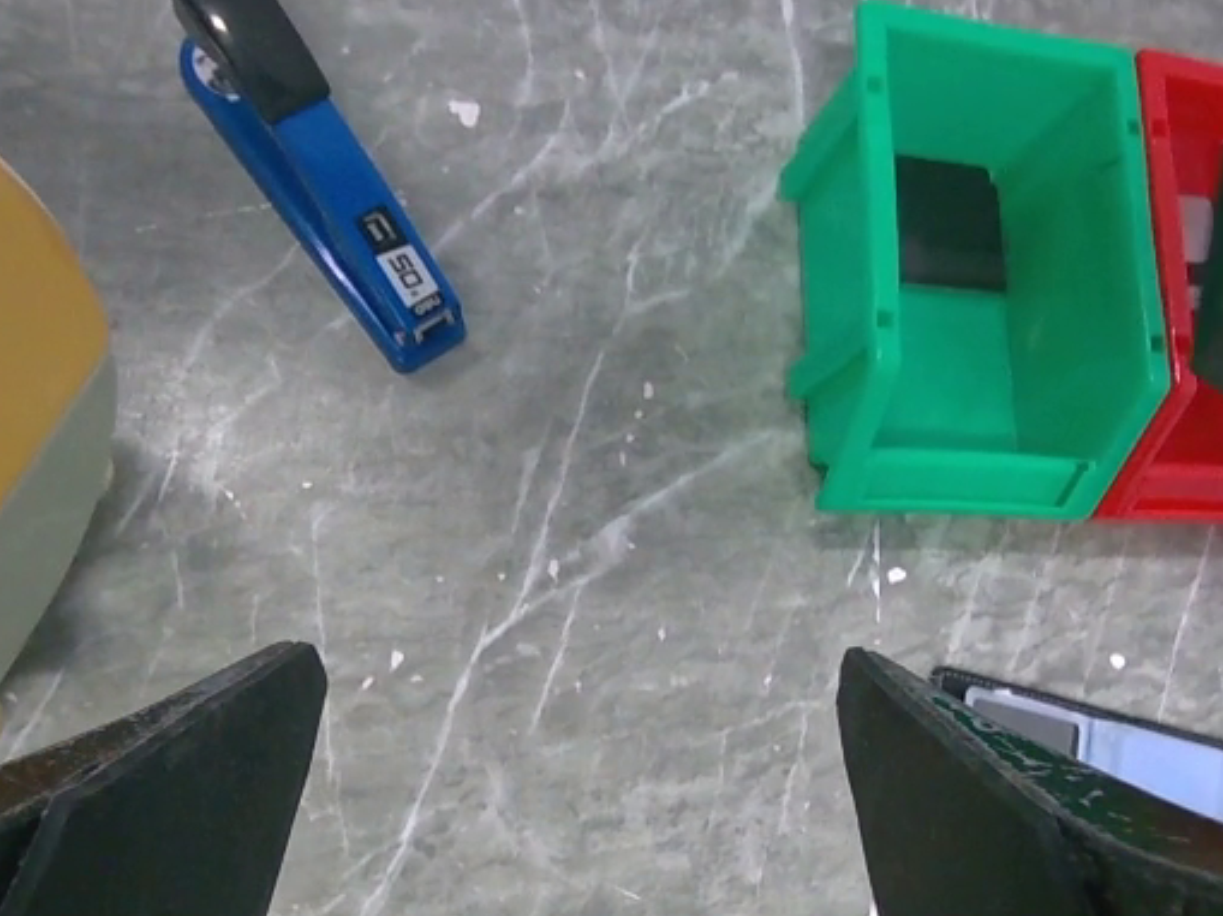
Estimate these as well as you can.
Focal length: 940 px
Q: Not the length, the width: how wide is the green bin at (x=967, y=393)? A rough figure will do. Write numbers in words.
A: one hundred twenty-nine millimetres
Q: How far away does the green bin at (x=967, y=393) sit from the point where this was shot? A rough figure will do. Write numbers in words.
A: four hundred fourteen millimetres
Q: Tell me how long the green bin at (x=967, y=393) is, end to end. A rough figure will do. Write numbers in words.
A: one hundred eighty-six millimetres
